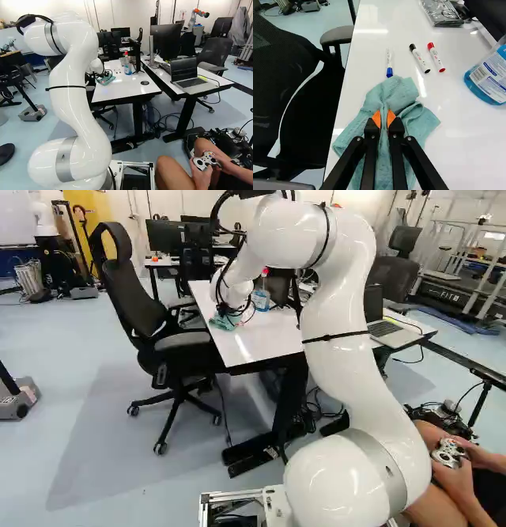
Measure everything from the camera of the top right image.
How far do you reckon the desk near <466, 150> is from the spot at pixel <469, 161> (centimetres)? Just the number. 1.9
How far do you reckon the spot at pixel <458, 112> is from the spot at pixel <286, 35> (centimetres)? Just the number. 64.3
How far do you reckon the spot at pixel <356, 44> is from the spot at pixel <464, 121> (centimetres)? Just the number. 38.8
